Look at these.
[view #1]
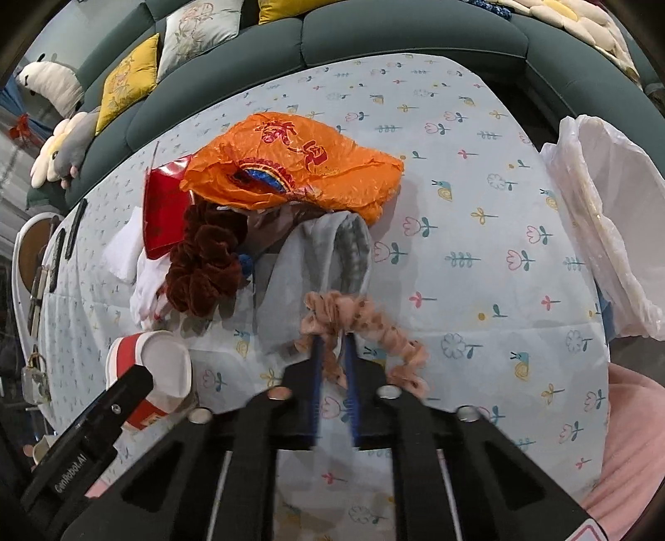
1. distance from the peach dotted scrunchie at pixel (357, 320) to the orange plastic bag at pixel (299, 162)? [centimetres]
about 10.4 cm
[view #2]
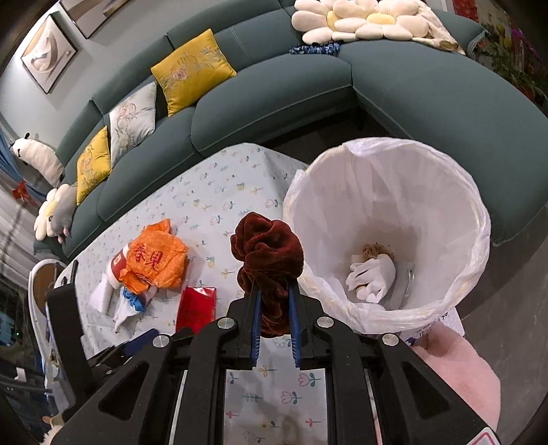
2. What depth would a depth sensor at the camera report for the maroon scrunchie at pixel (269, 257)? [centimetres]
about 10.1 cm
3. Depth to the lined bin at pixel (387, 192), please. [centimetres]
about 31.2 cm
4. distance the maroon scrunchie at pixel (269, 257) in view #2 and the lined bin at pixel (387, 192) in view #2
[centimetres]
about 29.2 cm
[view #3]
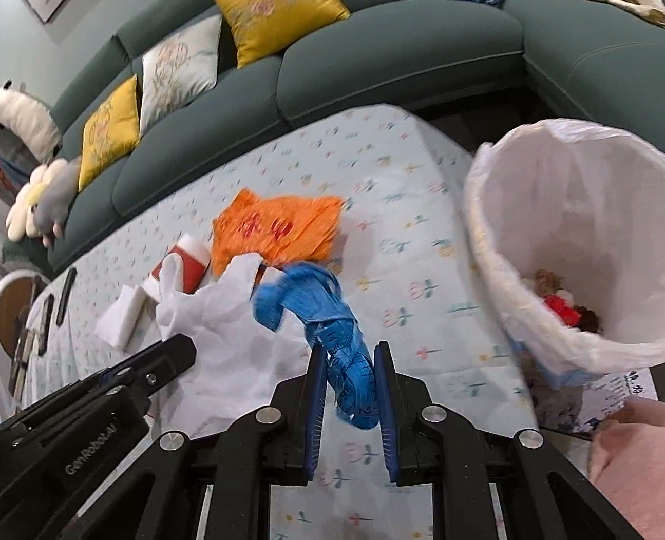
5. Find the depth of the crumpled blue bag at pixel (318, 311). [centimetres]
about 13.0 cm
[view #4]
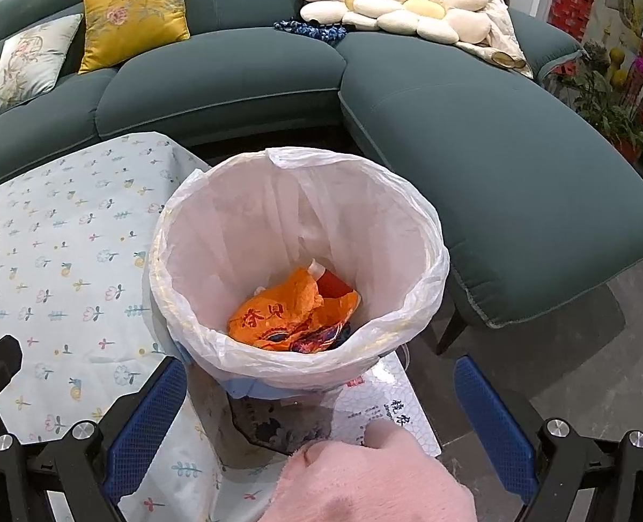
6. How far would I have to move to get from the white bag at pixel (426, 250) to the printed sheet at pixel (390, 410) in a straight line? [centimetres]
about 27.0 cm
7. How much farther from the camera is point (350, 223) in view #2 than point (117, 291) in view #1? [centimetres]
15.3 cm
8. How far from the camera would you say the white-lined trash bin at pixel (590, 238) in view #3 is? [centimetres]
about 30.6 cm
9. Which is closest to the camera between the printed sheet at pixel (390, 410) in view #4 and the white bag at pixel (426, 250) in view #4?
the white bag
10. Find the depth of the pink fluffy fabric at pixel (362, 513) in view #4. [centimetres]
about 13.6 cm
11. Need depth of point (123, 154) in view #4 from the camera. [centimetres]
about 39.7 cm
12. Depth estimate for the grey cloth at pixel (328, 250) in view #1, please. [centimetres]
about 14.3 cm
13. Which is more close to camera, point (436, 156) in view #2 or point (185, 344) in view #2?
point (185, 344) in view #2
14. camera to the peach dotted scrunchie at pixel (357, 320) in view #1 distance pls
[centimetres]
about 12.7 cm
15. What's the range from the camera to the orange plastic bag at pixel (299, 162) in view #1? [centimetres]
about 15.2 cm
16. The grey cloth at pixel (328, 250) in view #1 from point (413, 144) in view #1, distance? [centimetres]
about 13.2 cm
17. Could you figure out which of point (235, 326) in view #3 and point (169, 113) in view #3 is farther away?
point (169, 113) in view #3
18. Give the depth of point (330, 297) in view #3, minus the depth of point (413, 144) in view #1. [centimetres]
-5.7 cm
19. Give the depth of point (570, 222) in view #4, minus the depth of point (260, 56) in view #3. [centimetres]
-47.6 cm
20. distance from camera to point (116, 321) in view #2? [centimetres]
about 29.9 cm
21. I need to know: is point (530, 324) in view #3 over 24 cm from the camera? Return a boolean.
false
